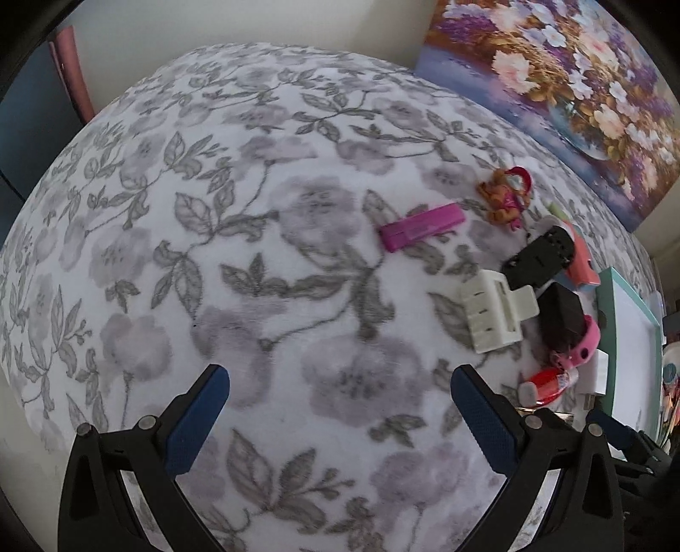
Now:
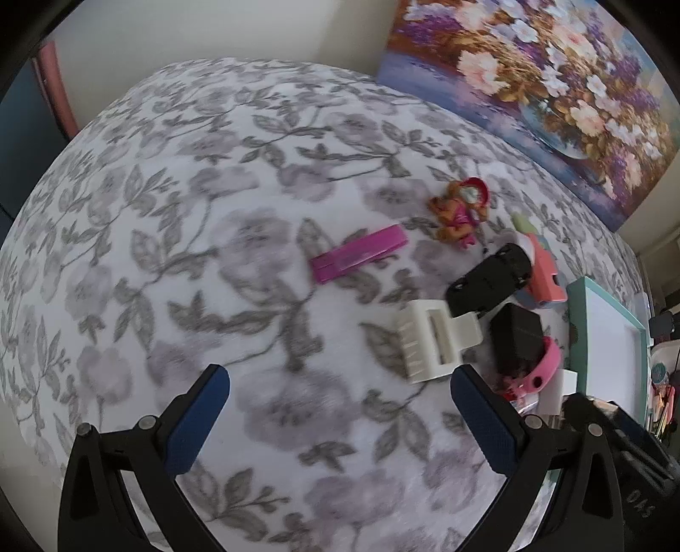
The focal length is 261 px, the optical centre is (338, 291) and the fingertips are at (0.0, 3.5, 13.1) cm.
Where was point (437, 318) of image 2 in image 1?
[500, 289]
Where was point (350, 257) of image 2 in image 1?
[418, 228]
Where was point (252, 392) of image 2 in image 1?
[321, 361]
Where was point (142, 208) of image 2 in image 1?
[186, 171]
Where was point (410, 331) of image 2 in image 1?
[474, 302]
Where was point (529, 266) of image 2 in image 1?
[572, 248]
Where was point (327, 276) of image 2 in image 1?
[397, 244]
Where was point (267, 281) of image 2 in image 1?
[335, 246]
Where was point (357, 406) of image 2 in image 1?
[428, 376]
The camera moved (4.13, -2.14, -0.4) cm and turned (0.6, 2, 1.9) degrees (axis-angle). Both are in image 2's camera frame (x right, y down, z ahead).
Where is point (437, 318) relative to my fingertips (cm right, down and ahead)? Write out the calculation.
In image 1: (500, 289)
Lens distortion: too large to triangulate
Depth ≈ 17.4 cm
Right of the camera ≈ 6.9 cm
Down from the camera ≈ 1.9 cm
Offset = (right, down, depth) - fingertips = (6.9, 1.9, 17.4) - (0.0, 3.5, 13.1) = (6.9, -1.6, 4.3) cm
If I closed now, would that point be between the fingertips? no
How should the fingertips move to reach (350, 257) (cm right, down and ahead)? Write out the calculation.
In image 1: (418, 228)
Lens distortion: too large to triangulate
Depth ≈ 18.7 cm
Right of the camera = (x - centre x) × depth / focal length = (350 - 338) × 18.7 / 261 = 0.9 cm
Down from the camera = (y - centre y) × depth / focal length = (257 - 291) × 18.7 / 261 = -2.4 cm
Offset = (right, down, depth) - fingertips = (0.9, -2.4, 18.7) - (0.0, 3.5, 13.1) = (0.9, -5.9, 5.6) cm
If I closed now, would that point be between the fingertips? no
